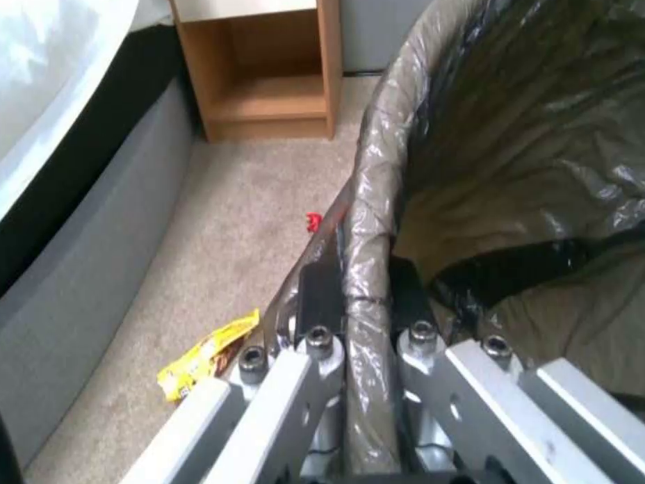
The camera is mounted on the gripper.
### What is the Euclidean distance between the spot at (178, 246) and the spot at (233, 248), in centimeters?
13.8

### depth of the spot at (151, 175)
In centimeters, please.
77.3

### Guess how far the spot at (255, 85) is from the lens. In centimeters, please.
109.4

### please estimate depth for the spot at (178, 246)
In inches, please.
31.6

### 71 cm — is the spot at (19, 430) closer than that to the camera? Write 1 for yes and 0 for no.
1

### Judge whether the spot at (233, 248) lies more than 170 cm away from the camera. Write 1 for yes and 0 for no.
0

